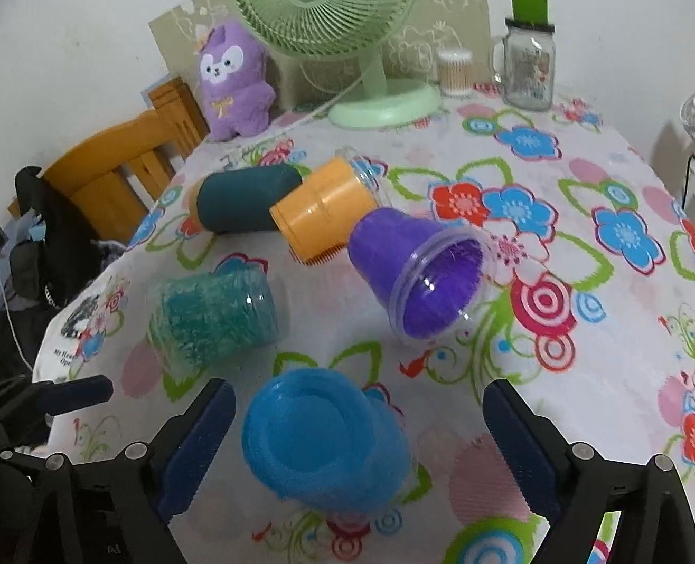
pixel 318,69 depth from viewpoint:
498 millimeters
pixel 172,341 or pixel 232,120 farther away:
Pixel 232,120
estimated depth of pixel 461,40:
418 millimeters
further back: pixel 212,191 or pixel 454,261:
Pixel 212,191
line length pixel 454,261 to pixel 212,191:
238 millimeters
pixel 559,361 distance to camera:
173 millimeters
